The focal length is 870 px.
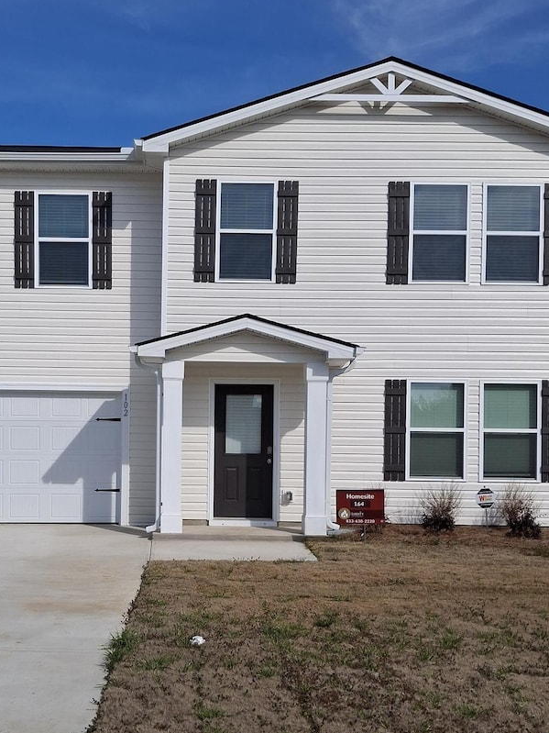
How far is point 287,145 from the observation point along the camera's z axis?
13.8 metres

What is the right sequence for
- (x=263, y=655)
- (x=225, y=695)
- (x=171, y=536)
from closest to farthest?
(x=225, y=695), (x=263, y=655), (x=171, y=536)

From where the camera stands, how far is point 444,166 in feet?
45.7

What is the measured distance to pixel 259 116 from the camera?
44.7ft

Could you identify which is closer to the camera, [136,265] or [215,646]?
[215,646]

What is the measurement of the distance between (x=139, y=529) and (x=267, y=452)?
7.52 ft

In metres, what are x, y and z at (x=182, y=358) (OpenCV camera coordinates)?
(-1.31, -0.11, 12.43)

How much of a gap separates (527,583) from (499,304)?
5.67 meters

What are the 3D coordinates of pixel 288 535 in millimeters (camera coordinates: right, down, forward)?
(195, 2404, 12325)

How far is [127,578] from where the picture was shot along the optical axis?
888cm

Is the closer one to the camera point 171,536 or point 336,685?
point 336,685

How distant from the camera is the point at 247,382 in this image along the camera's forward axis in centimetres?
1344

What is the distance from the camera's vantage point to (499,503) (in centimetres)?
1364

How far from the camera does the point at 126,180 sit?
1380 centimetres

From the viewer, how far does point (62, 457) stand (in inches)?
530

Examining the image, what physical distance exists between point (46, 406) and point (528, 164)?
834cm

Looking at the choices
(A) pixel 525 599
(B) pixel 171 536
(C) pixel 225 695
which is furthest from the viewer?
(B) pixel 171 536

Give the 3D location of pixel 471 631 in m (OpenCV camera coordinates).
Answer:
(1.55, 2.09, 6.88)

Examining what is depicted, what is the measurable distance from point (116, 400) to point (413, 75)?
667 centimetres

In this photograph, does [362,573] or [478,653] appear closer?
[478,653]

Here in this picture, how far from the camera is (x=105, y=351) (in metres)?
13.6

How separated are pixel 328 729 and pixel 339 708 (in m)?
0.36

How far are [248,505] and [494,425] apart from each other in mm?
4001
